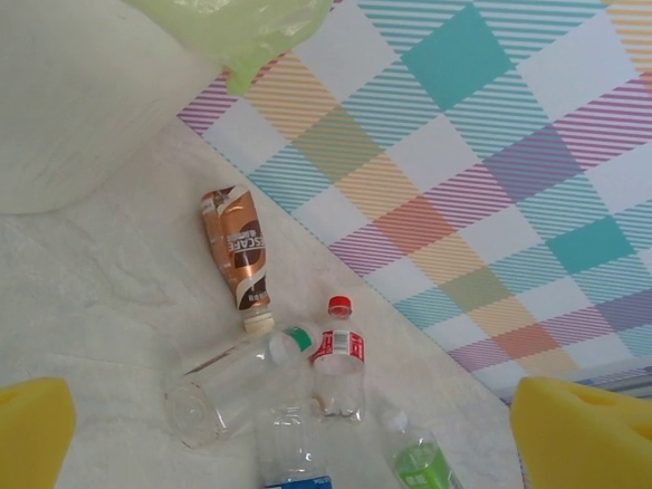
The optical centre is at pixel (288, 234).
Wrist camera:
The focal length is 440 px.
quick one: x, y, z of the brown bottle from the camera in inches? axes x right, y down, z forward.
(-2.5, -1.0, 19.0)

